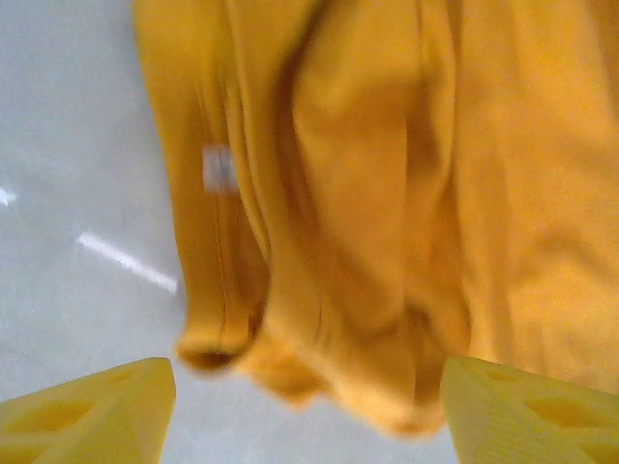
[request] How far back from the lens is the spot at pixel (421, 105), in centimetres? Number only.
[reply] 15.4
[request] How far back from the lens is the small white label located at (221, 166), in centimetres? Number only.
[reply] 14.5
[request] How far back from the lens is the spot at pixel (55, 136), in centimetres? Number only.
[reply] 13.3
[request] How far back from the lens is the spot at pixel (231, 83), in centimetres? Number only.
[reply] 13.1
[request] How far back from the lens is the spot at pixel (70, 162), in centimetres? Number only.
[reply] 13.8
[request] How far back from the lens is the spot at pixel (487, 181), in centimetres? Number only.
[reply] 17.9
